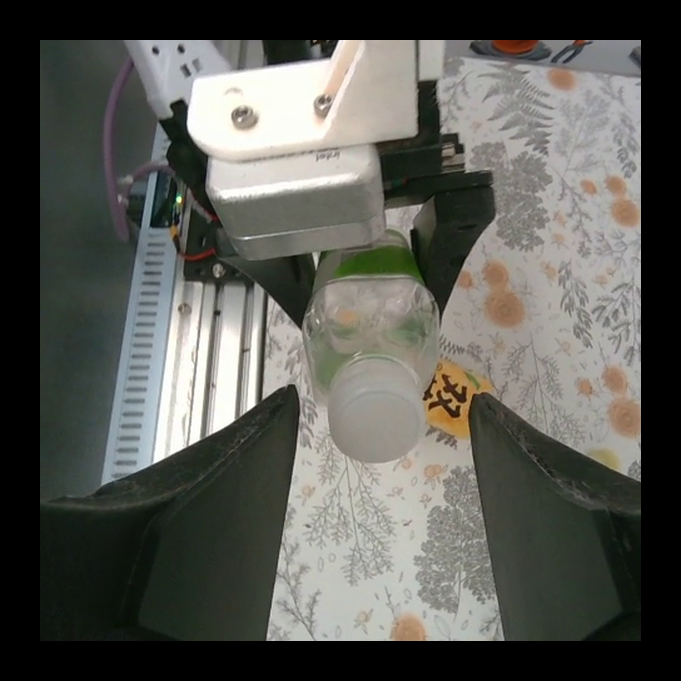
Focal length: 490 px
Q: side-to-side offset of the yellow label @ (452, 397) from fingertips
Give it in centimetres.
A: 5.7 to the right
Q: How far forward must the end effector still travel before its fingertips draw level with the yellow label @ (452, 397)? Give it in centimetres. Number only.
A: 16.2
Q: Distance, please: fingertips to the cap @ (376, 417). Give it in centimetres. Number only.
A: 0.5
